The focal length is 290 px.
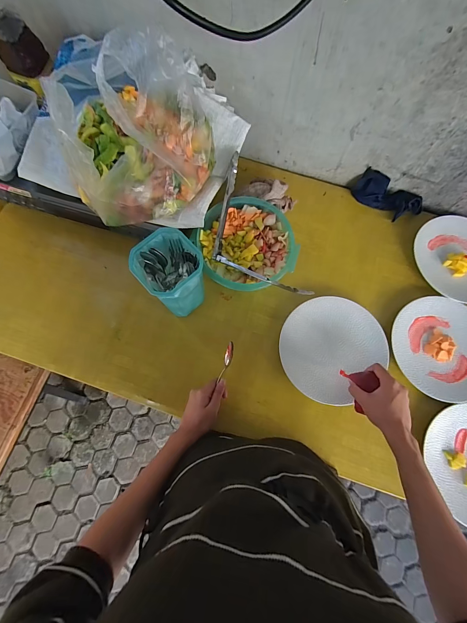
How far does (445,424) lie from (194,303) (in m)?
0.509

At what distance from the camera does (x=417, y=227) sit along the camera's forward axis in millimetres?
632

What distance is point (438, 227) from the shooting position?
63.2cm

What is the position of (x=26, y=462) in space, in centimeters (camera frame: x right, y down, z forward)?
(-85.5, 62.4, 118.3)

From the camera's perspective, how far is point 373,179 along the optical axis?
0.630 meters

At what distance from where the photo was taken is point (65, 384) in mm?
1236

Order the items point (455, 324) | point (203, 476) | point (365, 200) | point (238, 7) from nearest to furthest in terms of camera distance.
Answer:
1. point (203, 476)
2. point (238, 7)
3. point (455, 324)
4. point (365, 200)

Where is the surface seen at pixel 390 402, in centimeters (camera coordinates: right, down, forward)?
(23.8, 13.8, 43.5)

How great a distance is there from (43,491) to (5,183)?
3.948 ft

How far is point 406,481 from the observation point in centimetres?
38.4

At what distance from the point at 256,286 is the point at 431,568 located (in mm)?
446

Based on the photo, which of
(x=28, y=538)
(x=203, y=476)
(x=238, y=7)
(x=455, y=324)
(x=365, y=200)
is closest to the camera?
(x=203, y=476)

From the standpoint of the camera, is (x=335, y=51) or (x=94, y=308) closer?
(x=335, y=51)

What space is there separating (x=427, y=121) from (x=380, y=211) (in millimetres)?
191

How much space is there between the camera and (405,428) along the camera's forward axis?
0.413 metres

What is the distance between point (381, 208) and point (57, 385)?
1.351 metres

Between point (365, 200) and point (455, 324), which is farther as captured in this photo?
point (365, 200)

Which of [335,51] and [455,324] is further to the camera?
[455,324]

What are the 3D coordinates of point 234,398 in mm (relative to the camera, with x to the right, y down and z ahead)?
(2, 163, 538)

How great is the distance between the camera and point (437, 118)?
48.2 centimetres

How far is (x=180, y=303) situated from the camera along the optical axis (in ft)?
1.607

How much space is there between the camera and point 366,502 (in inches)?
46.38

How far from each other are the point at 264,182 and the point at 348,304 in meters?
0.312
